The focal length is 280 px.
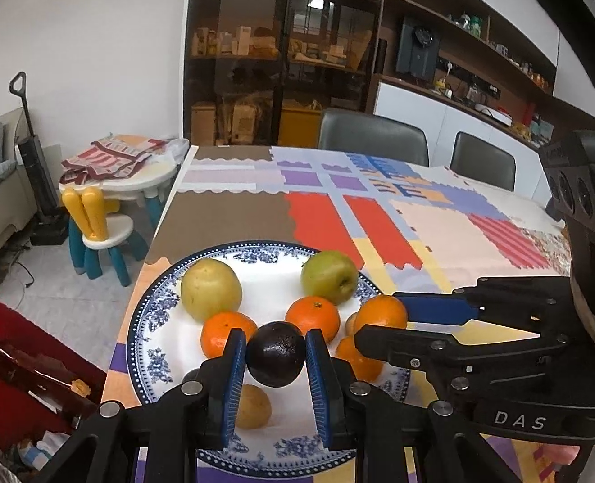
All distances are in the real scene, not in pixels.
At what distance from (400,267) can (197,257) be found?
0.223 metres

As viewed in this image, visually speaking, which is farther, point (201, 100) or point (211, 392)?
point (201, 100)

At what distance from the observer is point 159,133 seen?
1351mm

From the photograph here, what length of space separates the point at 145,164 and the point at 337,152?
865mm

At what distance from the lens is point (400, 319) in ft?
0.465

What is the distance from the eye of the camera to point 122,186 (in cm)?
92.3

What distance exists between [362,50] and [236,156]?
0.973m

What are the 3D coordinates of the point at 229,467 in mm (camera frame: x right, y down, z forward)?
(-34, 120, 108)

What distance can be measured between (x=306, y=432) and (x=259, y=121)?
1.320 meters

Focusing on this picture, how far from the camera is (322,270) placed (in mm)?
215

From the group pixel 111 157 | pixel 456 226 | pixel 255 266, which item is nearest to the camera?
pixel 255 266

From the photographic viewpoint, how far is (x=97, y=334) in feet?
2.833

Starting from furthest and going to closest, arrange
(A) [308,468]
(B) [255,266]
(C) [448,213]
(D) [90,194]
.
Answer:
(D) [90,194]
(C) [448,213]
(B) [255,266]
(A) [308,468]

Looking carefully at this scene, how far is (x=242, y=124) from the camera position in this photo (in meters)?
1.238

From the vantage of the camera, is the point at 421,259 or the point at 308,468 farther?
the point at 421,259

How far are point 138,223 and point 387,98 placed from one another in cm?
133.8

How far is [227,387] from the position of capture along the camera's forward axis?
74 mm

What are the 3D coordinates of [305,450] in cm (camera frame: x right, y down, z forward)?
(0.7, 11.9, 12.6)

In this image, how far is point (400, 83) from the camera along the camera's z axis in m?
1.040

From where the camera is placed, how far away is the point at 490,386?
6.7 cm

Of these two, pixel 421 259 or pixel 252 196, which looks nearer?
pixel 421 259

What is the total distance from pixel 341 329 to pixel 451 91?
5.823 ft

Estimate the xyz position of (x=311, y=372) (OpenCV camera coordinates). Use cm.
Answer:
(0.6, 4.9, 9.6)
